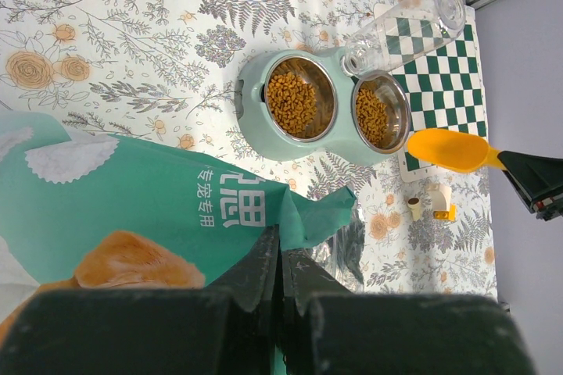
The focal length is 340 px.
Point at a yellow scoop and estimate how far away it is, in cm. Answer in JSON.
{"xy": [459, 151], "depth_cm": 50.5}
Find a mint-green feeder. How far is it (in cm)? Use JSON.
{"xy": [342, 138], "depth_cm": 49.3}
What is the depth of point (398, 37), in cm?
40.1
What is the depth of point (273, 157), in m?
0.487
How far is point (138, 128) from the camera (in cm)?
40.1
